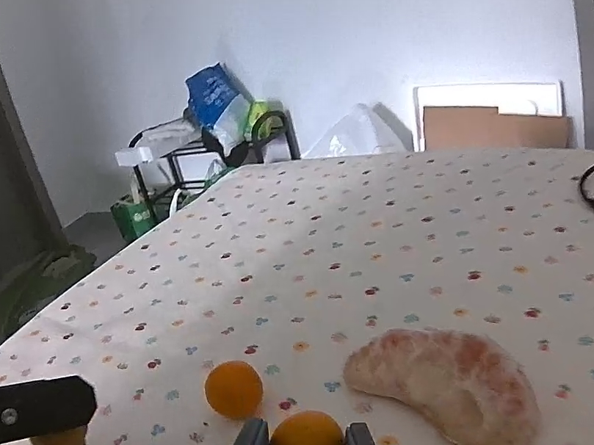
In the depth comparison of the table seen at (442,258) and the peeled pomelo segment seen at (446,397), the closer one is the peeled pomelo segment.
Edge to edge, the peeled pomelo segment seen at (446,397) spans 0.04 m.
